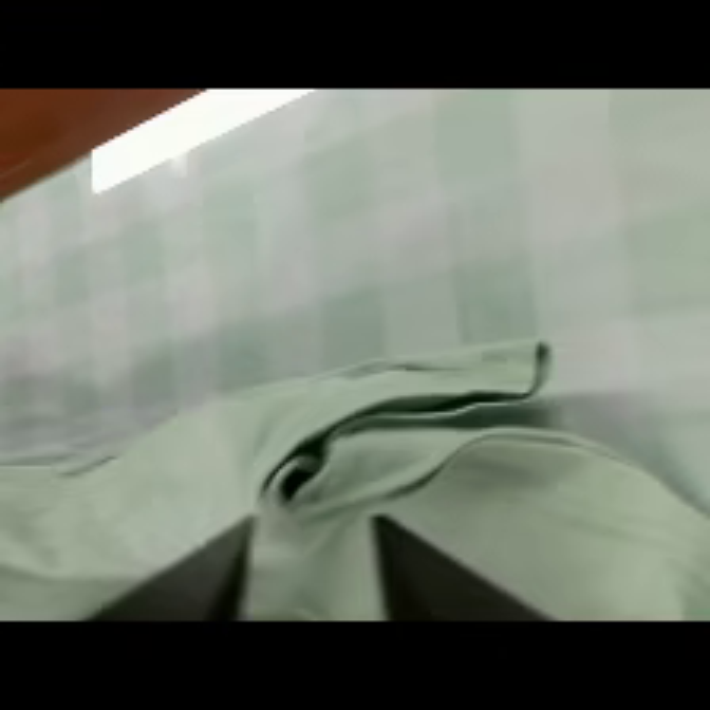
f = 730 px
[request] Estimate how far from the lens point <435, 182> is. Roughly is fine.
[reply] 0.36 meters.
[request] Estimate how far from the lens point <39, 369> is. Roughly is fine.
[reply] 0.55 meters.
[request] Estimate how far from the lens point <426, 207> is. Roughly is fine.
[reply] 0.37 meters.
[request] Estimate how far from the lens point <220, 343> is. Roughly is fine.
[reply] 0.45 meters.
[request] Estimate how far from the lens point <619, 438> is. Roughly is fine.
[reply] 0.31 meters.
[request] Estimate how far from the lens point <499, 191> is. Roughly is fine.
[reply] 0.34 meters.
